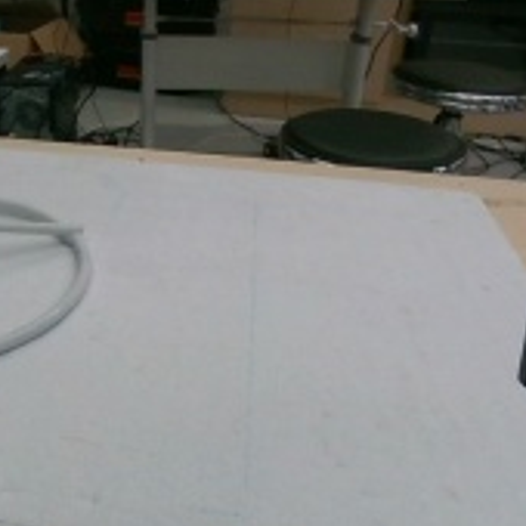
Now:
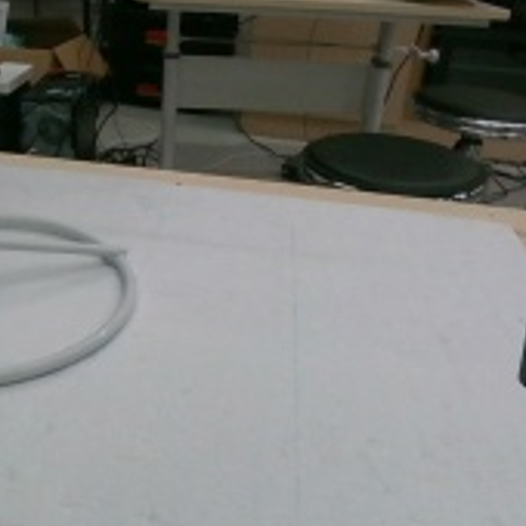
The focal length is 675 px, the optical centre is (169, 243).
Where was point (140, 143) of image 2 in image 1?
[121, 126]
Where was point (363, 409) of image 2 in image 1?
[319, 383]
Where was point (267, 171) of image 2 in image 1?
[248, 151]
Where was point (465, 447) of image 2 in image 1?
[422, 417]
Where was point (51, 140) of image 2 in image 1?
[29, 125]
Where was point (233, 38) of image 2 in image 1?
[213, 17]
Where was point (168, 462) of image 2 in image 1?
[115, 442]
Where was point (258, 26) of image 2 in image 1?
[235, 4]
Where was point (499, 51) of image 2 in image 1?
[480, 24]
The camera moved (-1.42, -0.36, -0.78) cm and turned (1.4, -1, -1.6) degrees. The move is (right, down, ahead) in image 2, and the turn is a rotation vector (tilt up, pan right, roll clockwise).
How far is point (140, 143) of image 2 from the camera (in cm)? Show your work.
In image 1: (121, 126)
Lens distortion: small
With the camera's turn undone = (121, 126) rotated by (-1.4, 1, 1.6) degrees = (136, 142)
Shift in x = 136 − 140 = -4 px, too small to triangulate
Depth ≈ 239.4 cm
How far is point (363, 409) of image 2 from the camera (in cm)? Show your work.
In image 1: (319, 383)
Lens distortion: small
With the camera's turn undone = (319, 383) rotated by (-1.4, 1, 1.6) degrees = (328, 405)
Shift in x = 328 − 363 = -35 px
Pixels from centre = 328 − 169 = 159 px
Depth = (focal length × move right − pixels from centre × move ahead) ÷ shift = (675 × (-1.42) − 159 × (-0.78)) ÷ (-35) = (-958.5 − (-124.02)) ÷ (-35) = -834.48 ÷ (-35) = 23.8 cm
